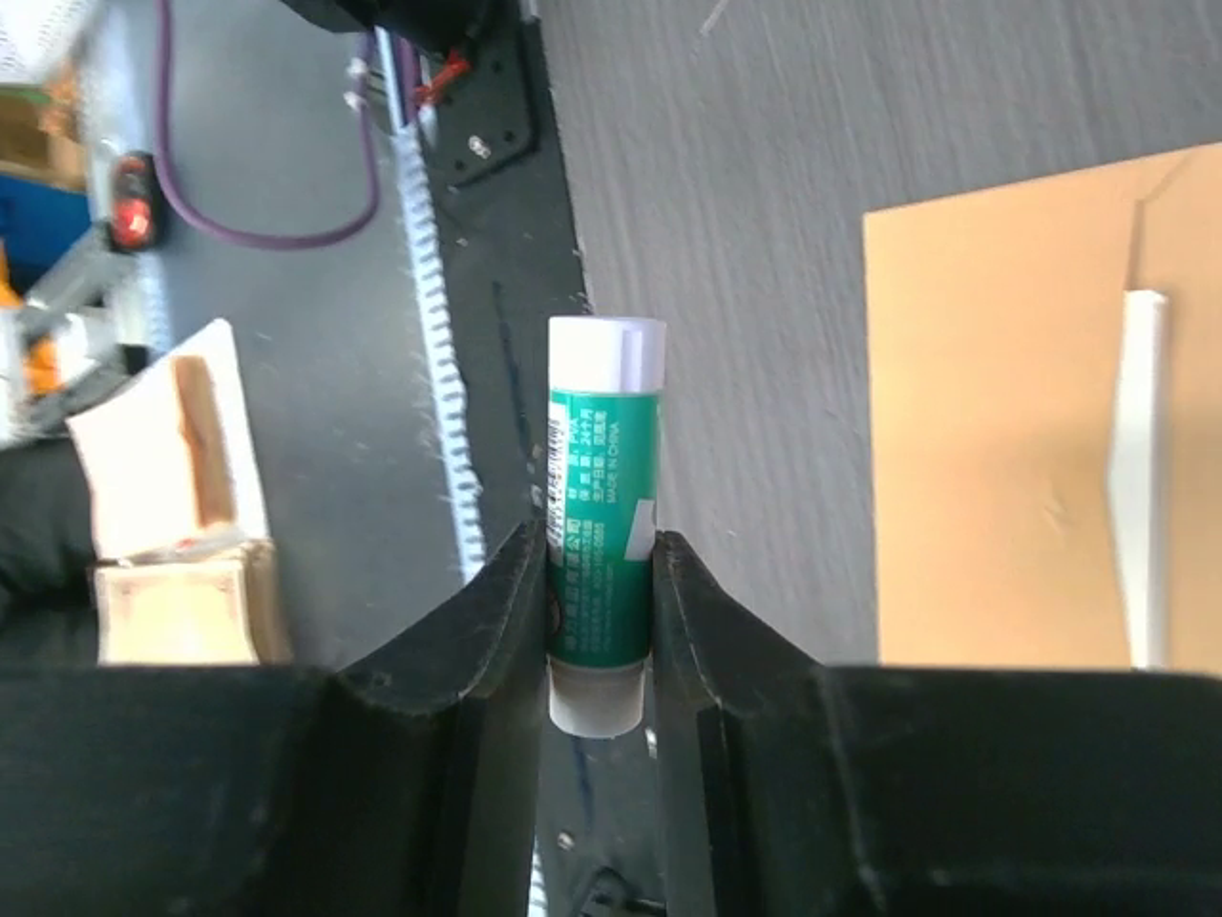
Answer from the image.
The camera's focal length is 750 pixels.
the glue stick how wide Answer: 0.7 inches
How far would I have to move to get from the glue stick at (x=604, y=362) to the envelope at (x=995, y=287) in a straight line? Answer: 8.7 inches
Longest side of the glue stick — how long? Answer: 2.9 inches
